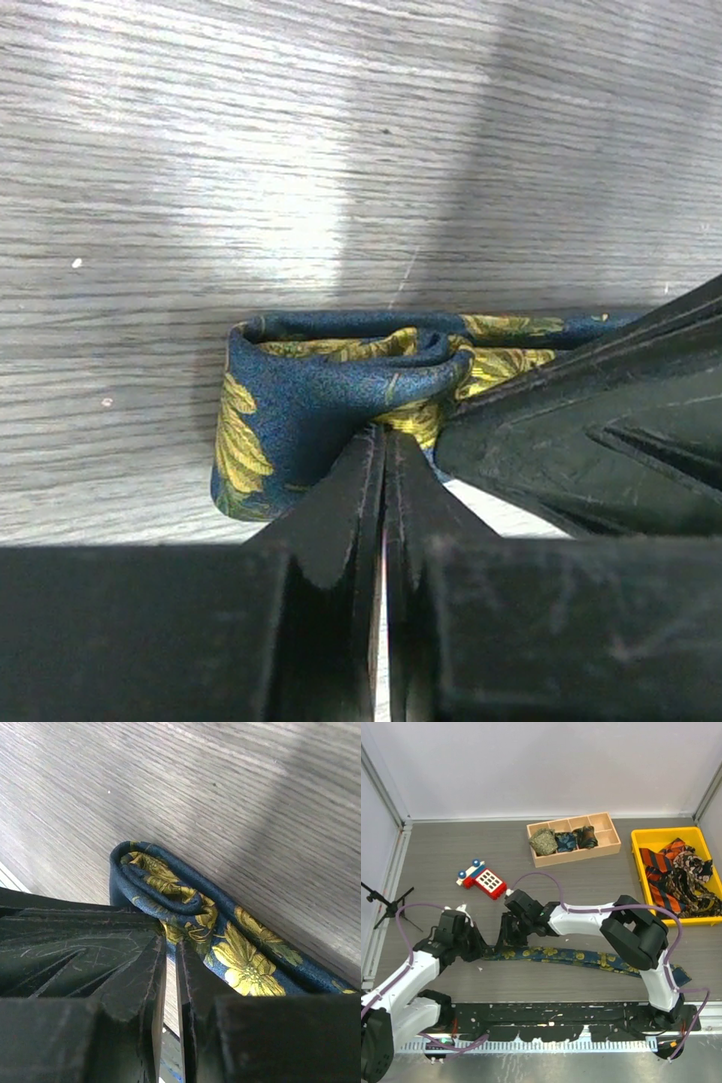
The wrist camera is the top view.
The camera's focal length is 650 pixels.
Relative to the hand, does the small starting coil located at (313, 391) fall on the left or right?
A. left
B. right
A
